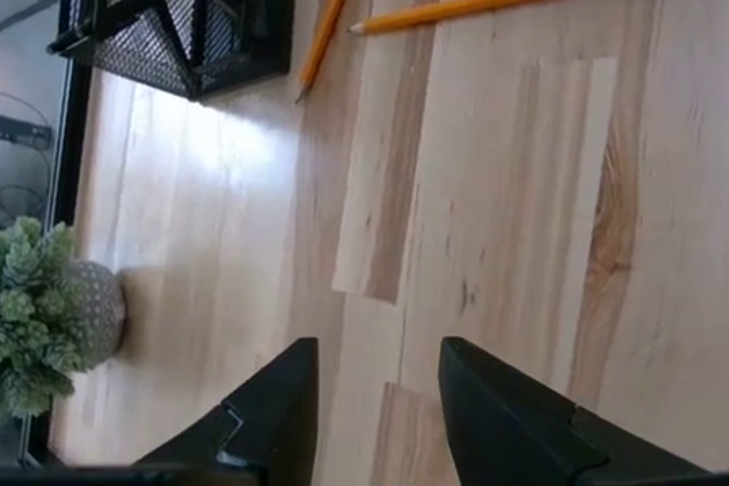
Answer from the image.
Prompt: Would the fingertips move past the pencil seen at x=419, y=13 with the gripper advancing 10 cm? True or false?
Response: False.

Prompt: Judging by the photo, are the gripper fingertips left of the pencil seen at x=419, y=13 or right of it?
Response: Left.

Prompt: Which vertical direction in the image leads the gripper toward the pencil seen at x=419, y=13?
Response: Up.

